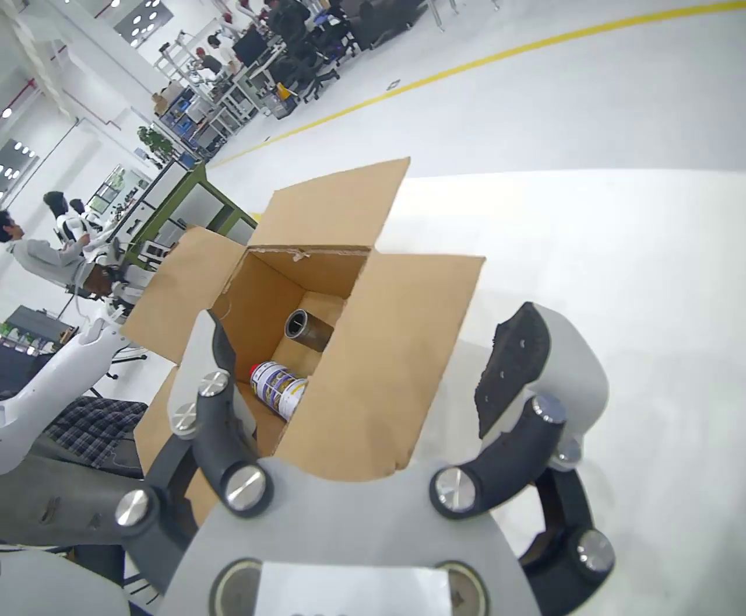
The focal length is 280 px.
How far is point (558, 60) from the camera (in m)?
1.439
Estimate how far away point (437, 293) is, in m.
0.204
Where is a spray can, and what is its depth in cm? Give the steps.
Location: (278, 390)
Opposite edges: (265, 403), (286, 367)
Size in pixels = sqrt((286 - 265)^2 + (403 - 367)^2) = 42 px
Actual size: about 6.1 cm
Depth = focal length * actual size / size in pixels = 280 * 6.1 / 42 = 40.7 cm
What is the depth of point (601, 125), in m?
1.097
